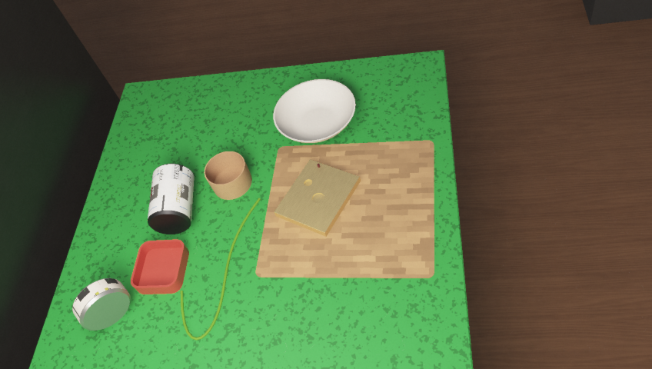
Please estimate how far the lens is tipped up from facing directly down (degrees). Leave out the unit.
37
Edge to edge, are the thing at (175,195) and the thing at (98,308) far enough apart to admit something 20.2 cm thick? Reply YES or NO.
NO
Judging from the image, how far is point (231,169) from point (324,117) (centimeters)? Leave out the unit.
20.4
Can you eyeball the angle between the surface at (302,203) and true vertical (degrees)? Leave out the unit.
90
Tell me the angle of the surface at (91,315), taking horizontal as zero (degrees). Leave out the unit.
90
